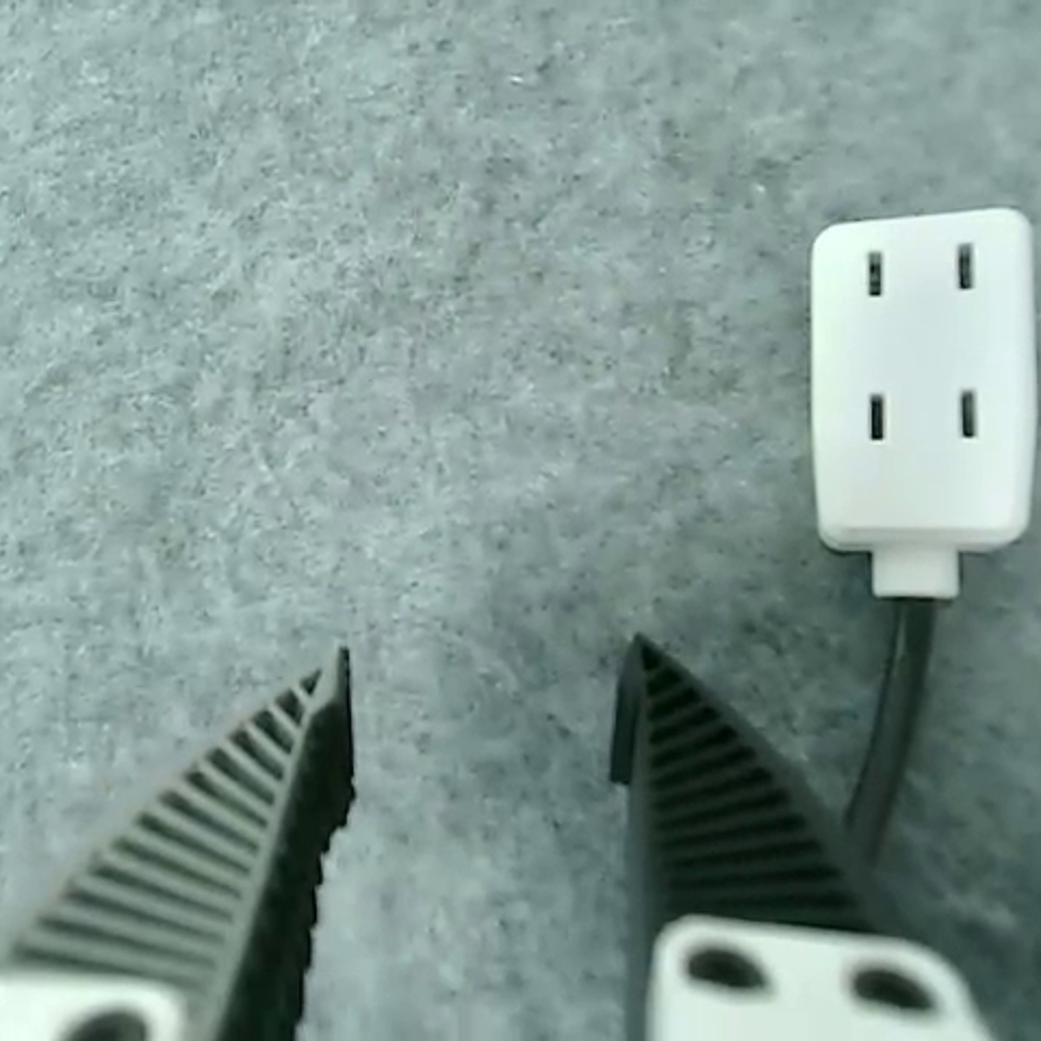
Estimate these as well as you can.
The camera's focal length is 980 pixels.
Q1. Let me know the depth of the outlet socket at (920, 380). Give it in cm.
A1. 14

